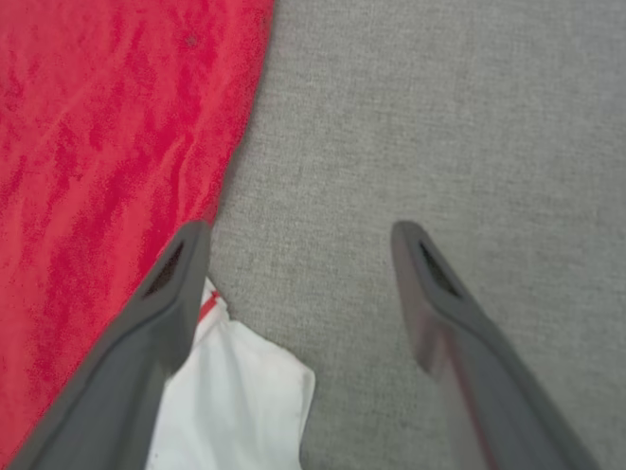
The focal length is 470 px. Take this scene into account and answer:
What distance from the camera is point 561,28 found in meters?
0.217

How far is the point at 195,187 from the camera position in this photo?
0.667 ft

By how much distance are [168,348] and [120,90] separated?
177 millimetres

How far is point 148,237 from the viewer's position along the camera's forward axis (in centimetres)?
20.1

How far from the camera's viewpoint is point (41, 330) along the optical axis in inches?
7.77

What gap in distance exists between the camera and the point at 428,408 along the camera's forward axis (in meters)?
0.184

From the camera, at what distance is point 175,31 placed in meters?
0.225

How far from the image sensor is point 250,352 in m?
0.188

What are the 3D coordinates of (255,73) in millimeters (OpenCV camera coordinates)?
(-27, -77, 216)

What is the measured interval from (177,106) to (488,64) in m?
0.148

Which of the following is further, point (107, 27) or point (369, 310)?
point (107, 27)

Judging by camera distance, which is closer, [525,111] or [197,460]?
[197,460]

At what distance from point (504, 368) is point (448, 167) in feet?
0.463

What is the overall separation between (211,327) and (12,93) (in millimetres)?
160

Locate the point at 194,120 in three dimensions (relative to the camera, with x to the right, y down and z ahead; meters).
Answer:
(-0.056, -0.054, 0.212)

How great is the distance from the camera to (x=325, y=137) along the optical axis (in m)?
0.208

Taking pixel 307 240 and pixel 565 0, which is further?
pixel 565 0

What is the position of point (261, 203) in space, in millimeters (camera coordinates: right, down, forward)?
(-22, -14, 202)

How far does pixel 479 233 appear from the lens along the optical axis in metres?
0.197

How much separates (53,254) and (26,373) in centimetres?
5.2
